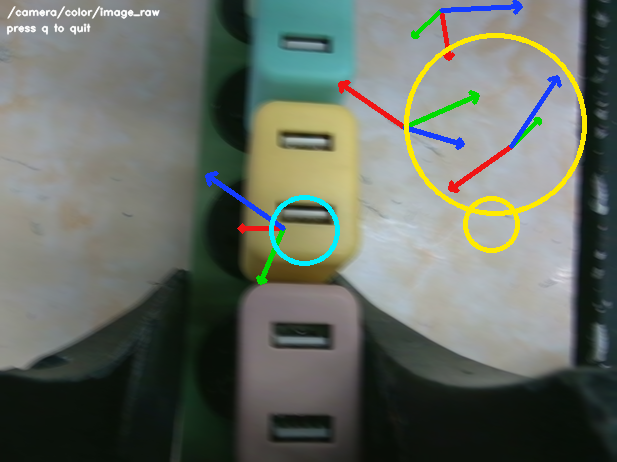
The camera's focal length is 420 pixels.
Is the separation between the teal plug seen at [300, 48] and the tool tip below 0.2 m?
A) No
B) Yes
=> B
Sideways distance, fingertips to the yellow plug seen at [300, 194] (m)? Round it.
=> 0.01 m to the right.
